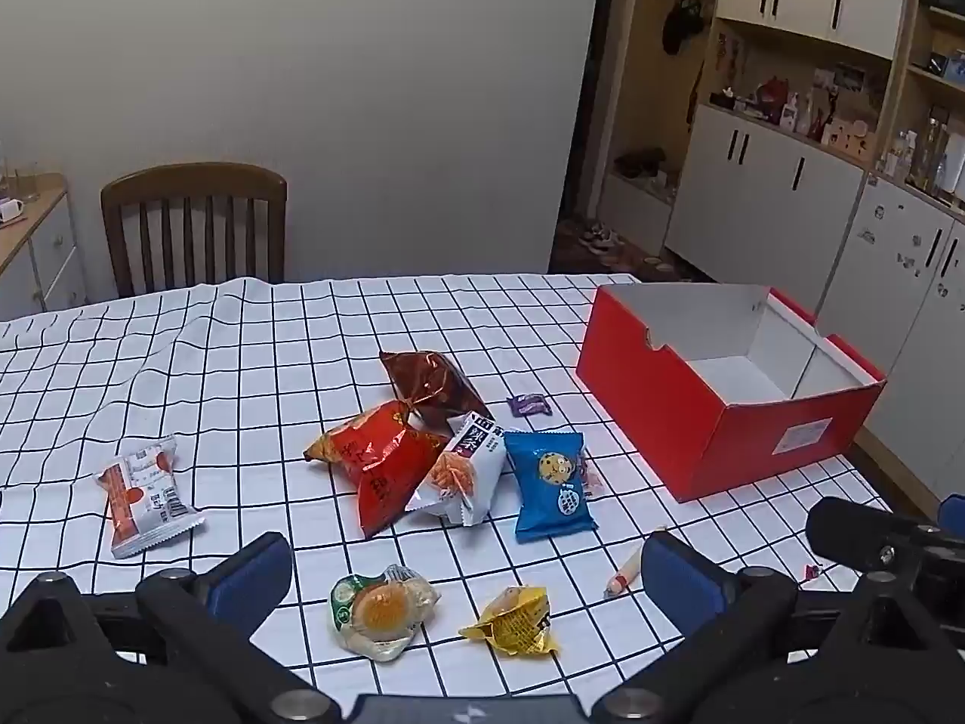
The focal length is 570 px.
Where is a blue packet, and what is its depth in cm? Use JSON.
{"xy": [547, 459], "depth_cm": 40.7}
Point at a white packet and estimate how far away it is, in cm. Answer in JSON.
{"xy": [148, 511], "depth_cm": 34.2}
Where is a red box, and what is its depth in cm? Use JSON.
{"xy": [698, 412], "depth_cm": 41.9}
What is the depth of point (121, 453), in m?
0.41
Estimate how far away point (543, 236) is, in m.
1.50
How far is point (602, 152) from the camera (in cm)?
288.0
